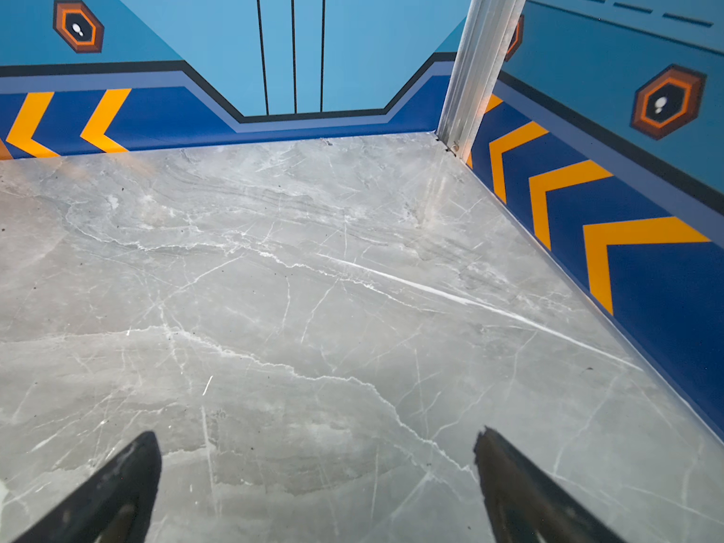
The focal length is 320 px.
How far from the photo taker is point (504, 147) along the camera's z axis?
0.423 m

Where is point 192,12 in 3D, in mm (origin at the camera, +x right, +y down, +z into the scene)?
(-182, -260, 312)

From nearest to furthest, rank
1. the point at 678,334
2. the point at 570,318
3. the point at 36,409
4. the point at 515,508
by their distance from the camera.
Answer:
1. the point at 515,508
2. the point at 36,409
3. the point at 570,318
4. the point at 678,334

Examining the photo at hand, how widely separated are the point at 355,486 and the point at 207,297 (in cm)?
15.1

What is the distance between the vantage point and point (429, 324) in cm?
23.4

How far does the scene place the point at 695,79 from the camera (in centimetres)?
25.1

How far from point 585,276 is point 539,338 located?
14.8 cm

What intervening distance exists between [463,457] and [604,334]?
143 mm

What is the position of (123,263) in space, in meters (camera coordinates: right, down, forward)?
(-0.194, -0.006, 0.234)

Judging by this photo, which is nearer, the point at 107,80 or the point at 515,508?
the point at 515,508

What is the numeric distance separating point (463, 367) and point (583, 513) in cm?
14.6

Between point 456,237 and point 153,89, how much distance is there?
37.7cm

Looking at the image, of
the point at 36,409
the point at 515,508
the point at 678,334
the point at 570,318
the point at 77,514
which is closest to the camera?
the point at 77,514

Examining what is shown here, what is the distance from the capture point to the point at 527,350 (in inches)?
9.08

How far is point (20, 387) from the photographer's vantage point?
6.43 inches

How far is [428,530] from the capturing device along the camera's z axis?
0.512 ft

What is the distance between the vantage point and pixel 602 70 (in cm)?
30.3

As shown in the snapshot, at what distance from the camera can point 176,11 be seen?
30.7cm

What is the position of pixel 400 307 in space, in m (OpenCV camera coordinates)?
(0.026, 0.025, 0.240)

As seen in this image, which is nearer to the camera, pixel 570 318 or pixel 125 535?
pixel 125 535

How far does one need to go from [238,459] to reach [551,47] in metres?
0.435

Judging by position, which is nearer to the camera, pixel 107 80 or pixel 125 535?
pixel 125 535

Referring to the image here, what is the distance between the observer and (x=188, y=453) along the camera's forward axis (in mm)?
158
